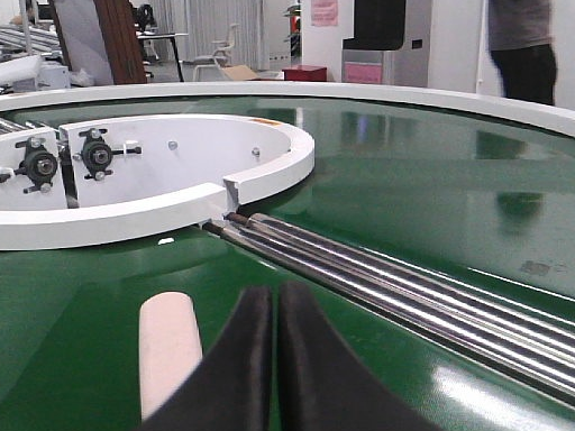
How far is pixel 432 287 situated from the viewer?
20.77 inches

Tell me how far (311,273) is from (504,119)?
0.862m

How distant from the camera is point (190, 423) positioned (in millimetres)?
70

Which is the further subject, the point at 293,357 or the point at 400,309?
the point at 400,309

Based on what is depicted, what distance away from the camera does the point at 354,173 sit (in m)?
0.879

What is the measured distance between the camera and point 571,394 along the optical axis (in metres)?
0.389

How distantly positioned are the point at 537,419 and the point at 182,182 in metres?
0.896

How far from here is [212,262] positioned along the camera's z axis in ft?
1.934

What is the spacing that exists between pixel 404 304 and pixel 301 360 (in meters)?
0.429

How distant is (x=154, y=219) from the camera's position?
63.4 cm

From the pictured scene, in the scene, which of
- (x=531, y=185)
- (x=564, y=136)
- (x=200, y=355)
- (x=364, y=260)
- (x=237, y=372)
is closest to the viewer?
(x=237, y=372)

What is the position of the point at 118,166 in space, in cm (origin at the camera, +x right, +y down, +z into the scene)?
(-34.7, -10.1, 112.9)

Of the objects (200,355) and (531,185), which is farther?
(531,185)

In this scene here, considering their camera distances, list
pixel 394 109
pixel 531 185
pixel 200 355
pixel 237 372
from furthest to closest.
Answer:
pixel 394 109 → pixel 531 185 → pixel 200 355 → pixel 237 372

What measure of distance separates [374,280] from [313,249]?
0.293ft

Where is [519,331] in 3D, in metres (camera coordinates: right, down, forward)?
(0.185, 0.092, 0.459)

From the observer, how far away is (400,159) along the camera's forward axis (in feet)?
3.084

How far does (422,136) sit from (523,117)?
0.244m

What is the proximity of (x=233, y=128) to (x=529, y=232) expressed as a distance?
63.3 cm

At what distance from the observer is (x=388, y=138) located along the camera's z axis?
1091 mm

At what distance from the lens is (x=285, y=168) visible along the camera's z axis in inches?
30.28

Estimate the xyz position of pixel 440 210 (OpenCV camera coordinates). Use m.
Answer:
(0.194, -0.007, 0.713)

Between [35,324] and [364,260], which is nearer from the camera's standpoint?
[35,324]
